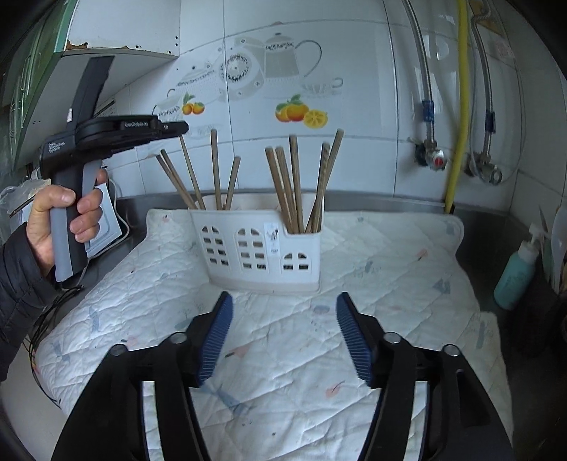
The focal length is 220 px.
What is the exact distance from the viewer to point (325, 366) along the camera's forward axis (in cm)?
22.4

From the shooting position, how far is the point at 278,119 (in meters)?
0.376

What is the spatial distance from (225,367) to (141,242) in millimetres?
478

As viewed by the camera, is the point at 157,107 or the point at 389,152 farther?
the point at 157,107

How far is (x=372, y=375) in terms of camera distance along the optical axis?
63 millimetres

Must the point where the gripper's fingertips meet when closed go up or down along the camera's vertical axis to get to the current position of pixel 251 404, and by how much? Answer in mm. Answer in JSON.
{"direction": "down", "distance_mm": 140}

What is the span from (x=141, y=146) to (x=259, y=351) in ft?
1.956

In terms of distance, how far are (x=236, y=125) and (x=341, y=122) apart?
0.212 m

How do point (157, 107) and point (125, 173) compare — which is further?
point (125, 173)

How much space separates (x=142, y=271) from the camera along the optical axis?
1.341 feet

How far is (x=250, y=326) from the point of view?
28.6 cm

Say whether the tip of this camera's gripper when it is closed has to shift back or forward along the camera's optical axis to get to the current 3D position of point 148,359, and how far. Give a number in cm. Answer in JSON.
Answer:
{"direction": "back", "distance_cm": 6.6}

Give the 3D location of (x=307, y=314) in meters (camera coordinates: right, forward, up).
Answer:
(0.036, 0.300, -0.104)

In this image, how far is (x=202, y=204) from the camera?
325 mm

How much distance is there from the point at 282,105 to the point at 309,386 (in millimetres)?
449

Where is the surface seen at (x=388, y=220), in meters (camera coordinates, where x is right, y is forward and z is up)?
(0.201, 0.378, 0.040)

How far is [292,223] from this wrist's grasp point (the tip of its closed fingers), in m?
0.152

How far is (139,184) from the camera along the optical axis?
553mm

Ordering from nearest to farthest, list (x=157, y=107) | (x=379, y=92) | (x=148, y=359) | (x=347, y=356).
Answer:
(x=148, y=359)
(x=347, y=356)
(x=379, y=92)
(x=157, y=107)

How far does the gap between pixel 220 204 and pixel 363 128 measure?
28.7cm

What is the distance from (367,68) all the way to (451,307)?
17.00 inches

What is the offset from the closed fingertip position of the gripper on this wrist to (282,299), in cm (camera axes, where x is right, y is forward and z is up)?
(-0.1, 20.0, -5.3)

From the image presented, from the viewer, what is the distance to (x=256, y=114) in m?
0.379

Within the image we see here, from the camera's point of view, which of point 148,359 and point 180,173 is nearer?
point 148,359

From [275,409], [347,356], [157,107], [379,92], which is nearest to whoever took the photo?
[275,409]

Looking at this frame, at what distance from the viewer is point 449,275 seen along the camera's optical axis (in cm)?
32.2

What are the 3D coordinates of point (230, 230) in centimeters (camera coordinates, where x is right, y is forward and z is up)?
(-7.3, 29.8, 1.5)
